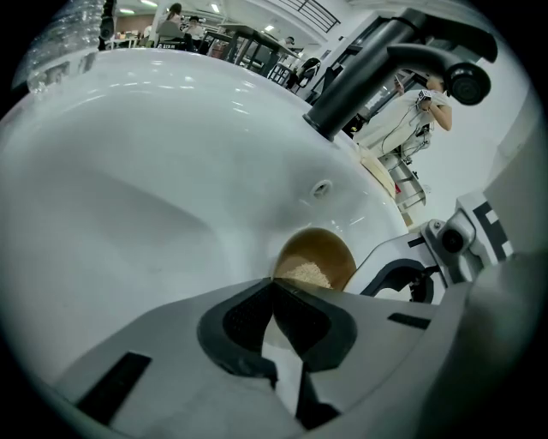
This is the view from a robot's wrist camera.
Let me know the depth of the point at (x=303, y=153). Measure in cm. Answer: roughly 10.6 centimeters
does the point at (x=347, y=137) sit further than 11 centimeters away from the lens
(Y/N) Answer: Y
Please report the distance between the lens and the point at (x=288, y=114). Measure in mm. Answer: roughly 104 millimeters
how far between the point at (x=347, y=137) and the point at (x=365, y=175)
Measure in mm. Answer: roughly 73 millimeters
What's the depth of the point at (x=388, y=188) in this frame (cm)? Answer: roughly 24.2 centimeters
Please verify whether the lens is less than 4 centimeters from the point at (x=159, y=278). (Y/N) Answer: N
